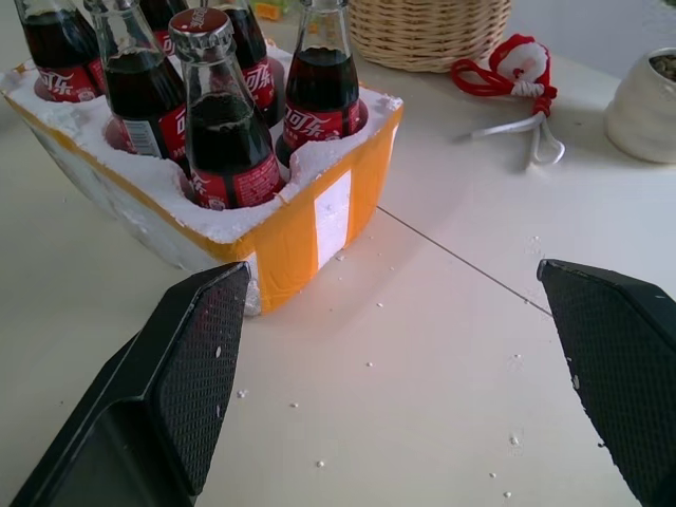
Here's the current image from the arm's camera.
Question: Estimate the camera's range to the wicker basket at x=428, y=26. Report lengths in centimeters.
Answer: 46.1 centimeters

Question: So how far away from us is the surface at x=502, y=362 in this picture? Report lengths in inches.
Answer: 10.7 inches

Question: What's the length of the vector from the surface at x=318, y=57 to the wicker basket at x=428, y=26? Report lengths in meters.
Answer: 0.280 meters

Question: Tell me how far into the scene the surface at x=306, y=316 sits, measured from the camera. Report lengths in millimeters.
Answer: 291 millimeters

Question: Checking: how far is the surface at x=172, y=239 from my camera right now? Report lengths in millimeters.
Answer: 253 millimeters

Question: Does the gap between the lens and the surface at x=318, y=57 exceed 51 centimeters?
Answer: no

